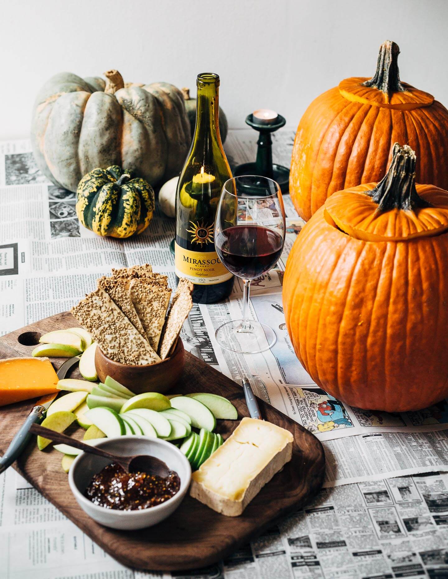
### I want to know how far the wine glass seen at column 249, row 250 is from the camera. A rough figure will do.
38 inches

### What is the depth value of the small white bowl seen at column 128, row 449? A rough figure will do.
32 inches

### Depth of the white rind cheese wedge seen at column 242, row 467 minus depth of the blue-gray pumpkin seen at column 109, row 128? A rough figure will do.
-19 inches

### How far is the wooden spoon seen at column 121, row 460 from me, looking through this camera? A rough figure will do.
32 inches

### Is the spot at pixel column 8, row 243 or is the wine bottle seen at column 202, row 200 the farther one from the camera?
the spot at pixel column 8, row 243

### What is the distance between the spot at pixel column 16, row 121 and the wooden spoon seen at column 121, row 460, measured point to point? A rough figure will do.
43 inches

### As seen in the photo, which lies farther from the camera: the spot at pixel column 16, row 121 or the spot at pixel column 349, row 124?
the spot at pixel column 16, row 121

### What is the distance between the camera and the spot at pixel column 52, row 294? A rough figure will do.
44 inches

